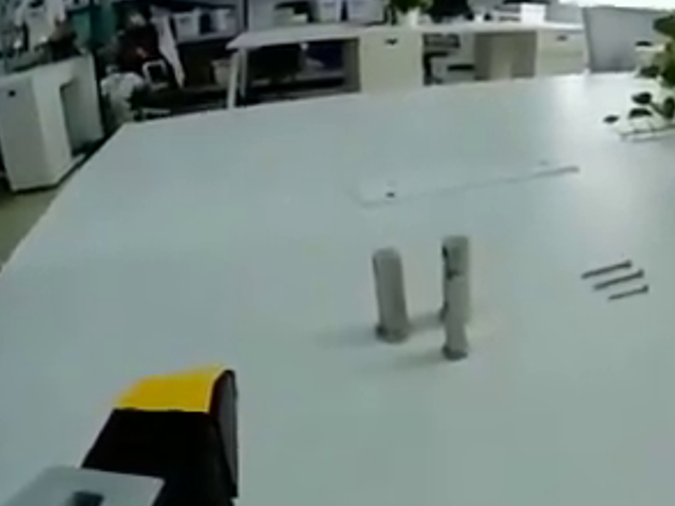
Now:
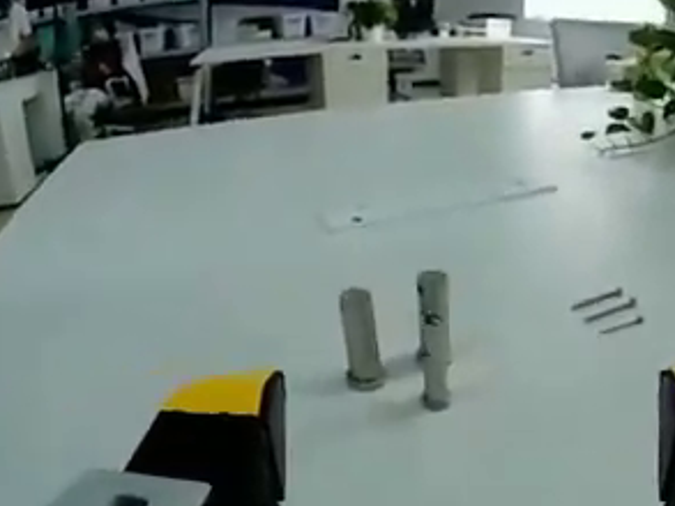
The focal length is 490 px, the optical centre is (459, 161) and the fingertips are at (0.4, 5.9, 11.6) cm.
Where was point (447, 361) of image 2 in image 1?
[467, 317]
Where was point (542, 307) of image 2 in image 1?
[556, 274]
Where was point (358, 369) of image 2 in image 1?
[387, 321]
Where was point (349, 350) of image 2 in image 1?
[379, 305]
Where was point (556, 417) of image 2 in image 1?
[563, 370]
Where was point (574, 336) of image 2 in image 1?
[584, 301]
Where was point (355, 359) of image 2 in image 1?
[385, 313]
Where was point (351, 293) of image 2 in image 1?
[383, 253]
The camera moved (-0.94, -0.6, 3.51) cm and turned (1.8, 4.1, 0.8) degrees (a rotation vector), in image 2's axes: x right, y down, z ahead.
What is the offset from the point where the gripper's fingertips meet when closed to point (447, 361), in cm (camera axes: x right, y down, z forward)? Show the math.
Match in image 1: (467, 317)
Lens distortion: too large to triangulate
Depth by eye ≈ 27.9 cm
Right of the camera ≈ -0.7 cm
Down from the camera ≈ 12.1 cm
From the fingertips = (right, down, depth) - fingertips = (-0.7, 12.1, 27.9) - (0.4, 5.9, 11.6) = (-1.1, 6.2, 16.3) cm
Would closing now pinch that exact spot? no
